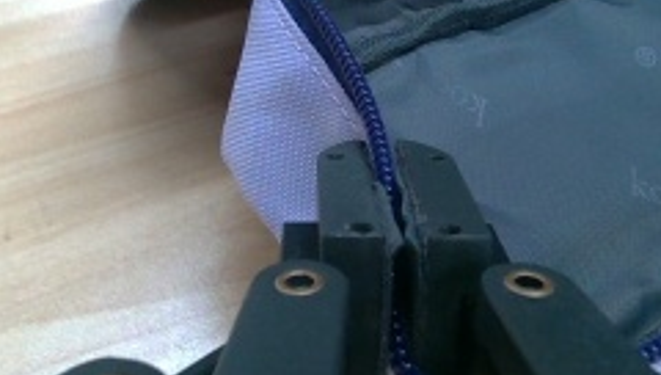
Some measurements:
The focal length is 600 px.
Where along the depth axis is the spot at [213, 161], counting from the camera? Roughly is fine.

~19 centimetres

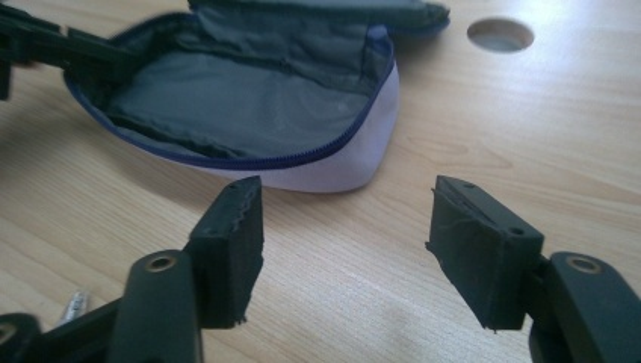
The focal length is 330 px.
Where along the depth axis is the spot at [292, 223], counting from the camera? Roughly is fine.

~18 centimetres

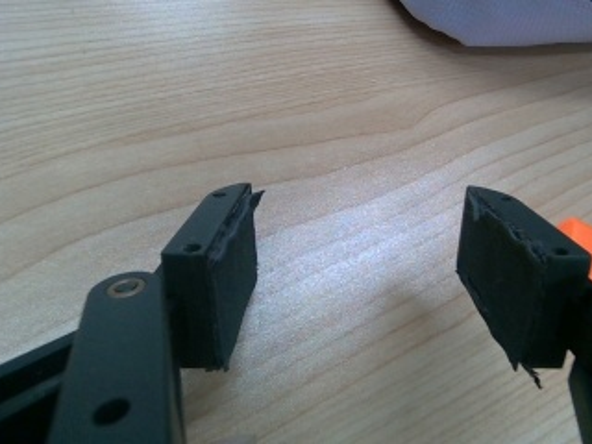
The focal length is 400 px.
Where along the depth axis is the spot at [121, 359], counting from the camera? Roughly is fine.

~6 centimetres

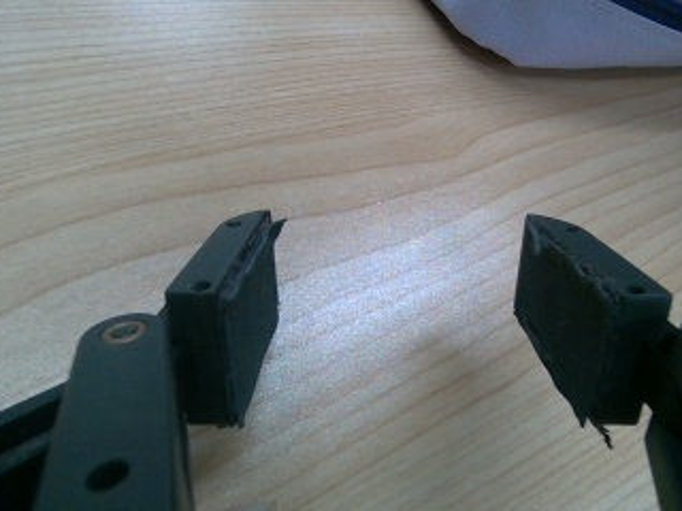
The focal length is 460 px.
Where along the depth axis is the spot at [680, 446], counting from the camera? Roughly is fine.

~6 centimetres

